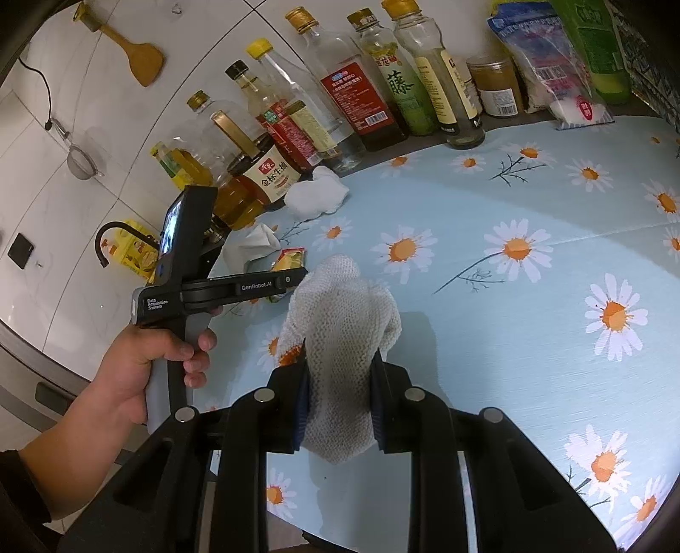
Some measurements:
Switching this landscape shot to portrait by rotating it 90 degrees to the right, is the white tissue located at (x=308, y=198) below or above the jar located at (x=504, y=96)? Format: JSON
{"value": "above"}
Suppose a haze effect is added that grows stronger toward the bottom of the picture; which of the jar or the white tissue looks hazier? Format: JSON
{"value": "the white tissue"}
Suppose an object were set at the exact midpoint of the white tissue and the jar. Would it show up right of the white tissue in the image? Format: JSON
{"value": "yes"}
